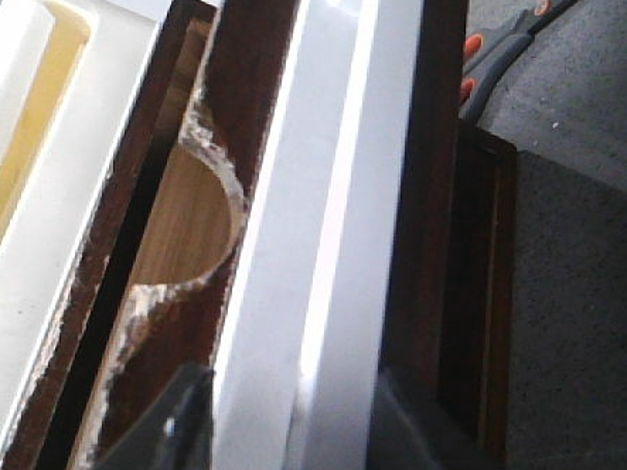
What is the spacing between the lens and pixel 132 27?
0.326 metres

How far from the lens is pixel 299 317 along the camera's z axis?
0.374ft

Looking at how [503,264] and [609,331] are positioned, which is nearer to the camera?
[609,331]

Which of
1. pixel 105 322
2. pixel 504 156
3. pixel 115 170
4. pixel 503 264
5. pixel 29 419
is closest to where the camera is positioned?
pixel 29 419

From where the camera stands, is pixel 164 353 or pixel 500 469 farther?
pixel 164 353

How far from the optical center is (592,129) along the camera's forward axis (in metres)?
0.348

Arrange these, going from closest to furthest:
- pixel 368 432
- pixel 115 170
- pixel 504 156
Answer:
pixel 368 432, pixel 115 170, pixel 504 156

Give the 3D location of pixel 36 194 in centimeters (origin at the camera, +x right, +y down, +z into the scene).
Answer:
(-11.3, -1.6, 28.1)

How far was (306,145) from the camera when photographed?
0.125m

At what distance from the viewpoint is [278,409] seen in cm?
10.7

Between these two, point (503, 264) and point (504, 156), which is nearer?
point (503, 264)

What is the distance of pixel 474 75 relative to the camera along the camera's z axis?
457 millimetres

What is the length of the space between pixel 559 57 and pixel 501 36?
0.058 m

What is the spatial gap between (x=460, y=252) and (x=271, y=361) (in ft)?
0.846

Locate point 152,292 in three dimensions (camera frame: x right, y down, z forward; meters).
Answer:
(-0.031, 0.011, 0.134)

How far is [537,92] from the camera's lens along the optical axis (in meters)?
0.400

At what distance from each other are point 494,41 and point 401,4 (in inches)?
13.18

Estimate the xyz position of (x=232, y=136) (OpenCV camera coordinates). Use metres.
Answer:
(-0.016, -0.020, 0.138)

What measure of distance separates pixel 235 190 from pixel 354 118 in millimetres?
28

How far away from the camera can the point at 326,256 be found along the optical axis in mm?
116

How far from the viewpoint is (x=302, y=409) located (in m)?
0.105

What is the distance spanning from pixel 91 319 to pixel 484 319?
18.8 cm
